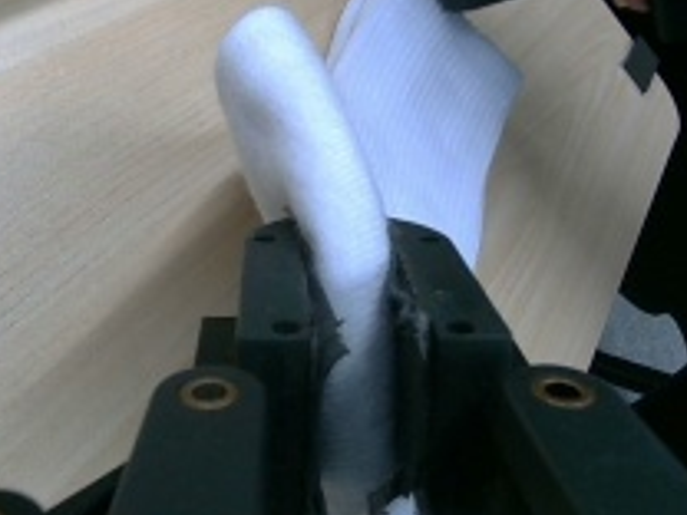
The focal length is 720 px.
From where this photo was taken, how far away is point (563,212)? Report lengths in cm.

31.1

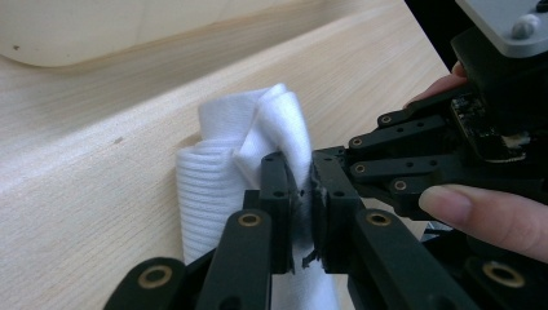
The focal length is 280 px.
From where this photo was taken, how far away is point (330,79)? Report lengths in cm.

24.2

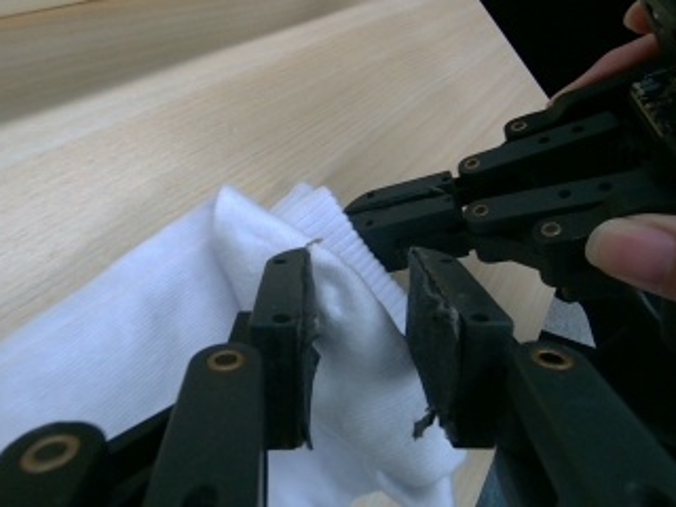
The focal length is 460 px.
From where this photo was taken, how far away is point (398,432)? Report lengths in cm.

10.5

